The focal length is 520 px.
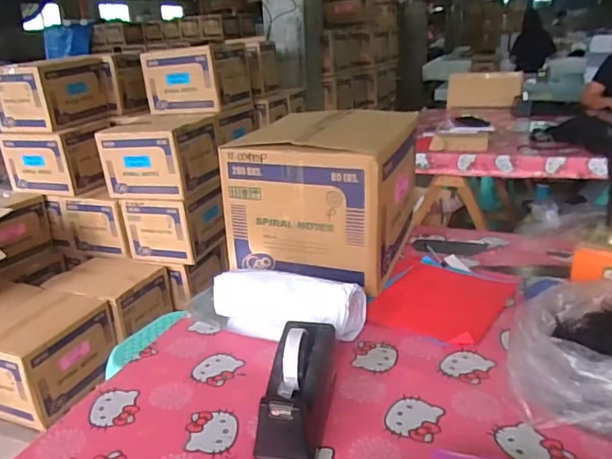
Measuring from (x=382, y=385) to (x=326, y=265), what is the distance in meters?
0.308

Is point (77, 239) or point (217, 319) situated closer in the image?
point (217, 319)

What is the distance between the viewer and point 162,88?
2.774 metres

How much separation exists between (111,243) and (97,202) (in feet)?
0.852

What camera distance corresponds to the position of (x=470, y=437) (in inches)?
27.23

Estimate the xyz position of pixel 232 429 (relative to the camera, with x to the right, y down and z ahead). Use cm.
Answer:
(-10.2, 27.8, 71.7)

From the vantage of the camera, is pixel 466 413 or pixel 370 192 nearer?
pixel 466 413

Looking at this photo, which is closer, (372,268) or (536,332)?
(536,332)

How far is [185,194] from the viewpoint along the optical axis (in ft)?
7.614

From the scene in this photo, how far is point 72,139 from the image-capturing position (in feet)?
8.561

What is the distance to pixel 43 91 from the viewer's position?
2563mm

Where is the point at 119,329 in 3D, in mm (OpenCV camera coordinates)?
(-784, 420, 2144)

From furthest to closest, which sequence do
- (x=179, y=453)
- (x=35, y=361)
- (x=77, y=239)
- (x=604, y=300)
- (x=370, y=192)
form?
1. (x=77, y=239)
2. (x=35, y=361)
3. (x=370, y=192)
4. (x=604, y=300)
5. (x=179, y=453)

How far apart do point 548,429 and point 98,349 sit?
5.935 ft

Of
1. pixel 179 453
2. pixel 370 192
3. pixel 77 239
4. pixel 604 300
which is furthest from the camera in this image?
pixel 77 239

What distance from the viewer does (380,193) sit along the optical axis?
98.9 cm

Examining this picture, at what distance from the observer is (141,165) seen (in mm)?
2387

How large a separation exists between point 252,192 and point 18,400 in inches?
53.80

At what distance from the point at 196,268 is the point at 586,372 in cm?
205.3

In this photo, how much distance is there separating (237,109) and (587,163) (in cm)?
169.7

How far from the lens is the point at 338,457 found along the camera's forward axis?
66.2 cm

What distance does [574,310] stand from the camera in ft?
2.677

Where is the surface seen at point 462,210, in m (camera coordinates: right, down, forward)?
(0.785, -0.096, 2.656)
